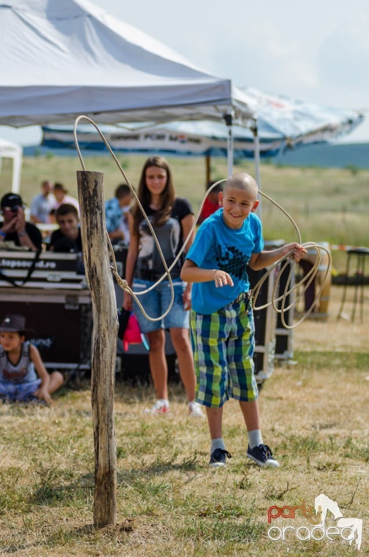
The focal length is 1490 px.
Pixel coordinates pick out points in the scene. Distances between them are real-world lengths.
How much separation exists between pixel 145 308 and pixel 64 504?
3.89m

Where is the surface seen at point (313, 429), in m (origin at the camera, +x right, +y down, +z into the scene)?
(0.95, 1.12, 11.03)

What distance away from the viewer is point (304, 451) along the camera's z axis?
9620 millimetres

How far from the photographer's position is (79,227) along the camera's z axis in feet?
51.1

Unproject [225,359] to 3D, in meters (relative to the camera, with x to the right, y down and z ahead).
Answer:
(0.25, 0.50, 9.13)

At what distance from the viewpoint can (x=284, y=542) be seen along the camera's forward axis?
6674 mm

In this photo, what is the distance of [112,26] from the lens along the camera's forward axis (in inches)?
584

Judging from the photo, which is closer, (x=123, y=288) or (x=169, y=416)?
(x=123, y=288)

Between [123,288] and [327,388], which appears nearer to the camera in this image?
[123,288]

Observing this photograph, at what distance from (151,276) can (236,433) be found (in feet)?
5.53

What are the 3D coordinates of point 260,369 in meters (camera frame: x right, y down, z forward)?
(0.70, 0.83, 13.64)

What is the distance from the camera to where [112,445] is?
7.09 metres

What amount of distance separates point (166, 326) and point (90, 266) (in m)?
4.64

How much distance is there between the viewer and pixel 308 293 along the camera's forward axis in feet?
76.3

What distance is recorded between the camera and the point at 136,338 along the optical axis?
11.7 m

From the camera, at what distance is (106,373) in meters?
7.12

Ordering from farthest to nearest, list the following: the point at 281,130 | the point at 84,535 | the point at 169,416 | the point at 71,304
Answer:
the point at 281,130 > the point at 71,304 > the point at 169,416 > the point at 84,535

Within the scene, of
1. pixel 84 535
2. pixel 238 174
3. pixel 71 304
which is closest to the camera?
pixel 84 535

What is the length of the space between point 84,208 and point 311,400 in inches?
253

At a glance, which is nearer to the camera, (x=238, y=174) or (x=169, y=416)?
(x=238, y=174)

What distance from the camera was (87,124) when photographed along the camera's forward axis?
22.0 metres

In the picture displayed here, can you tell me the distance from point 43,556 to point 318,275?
661 inches

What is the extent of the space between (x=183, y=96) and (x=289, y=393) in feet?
9.40
